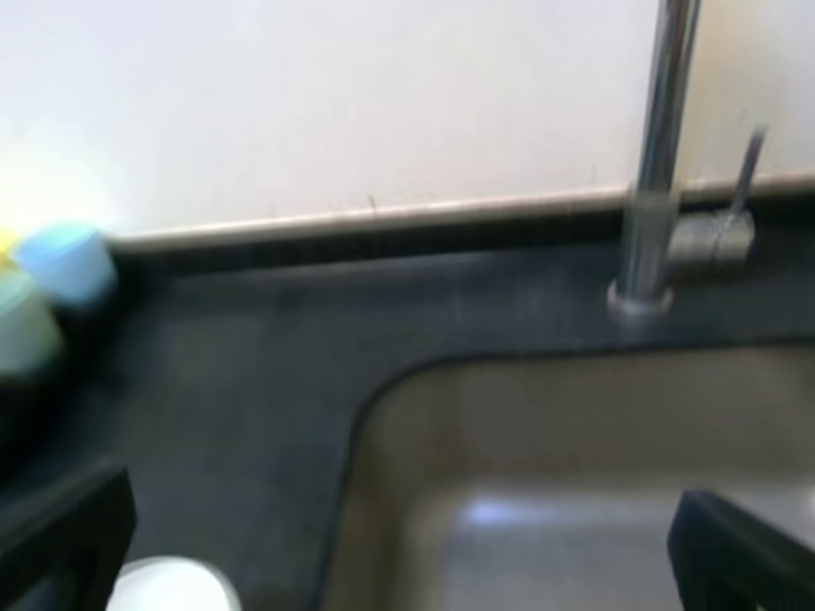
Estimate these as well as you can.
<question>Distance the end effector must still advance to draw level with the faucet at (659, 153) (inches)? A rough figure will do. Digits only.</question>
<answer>13</answer>
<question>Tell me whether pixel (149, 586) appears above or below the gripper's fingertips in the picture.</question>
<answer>below</answer>
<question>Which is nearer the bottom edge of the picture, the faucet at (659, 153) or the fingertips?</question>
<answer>the fingertips</answer>
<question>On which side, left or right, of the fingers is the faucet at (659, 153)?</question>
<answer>right</answer>
